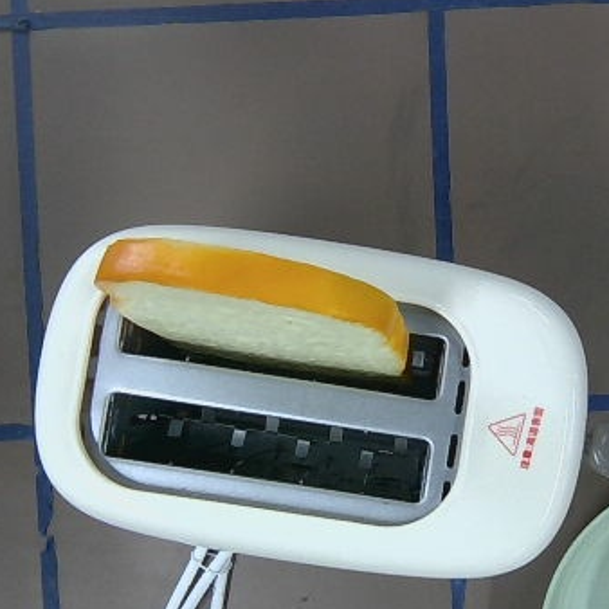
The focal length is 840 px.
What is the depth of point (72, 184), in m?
0.50
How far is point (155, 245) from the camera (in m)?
0.26
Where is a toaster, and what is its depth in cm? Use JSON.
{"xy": [435, 471], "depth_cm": 33.8}
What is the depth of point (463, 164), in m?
0.50
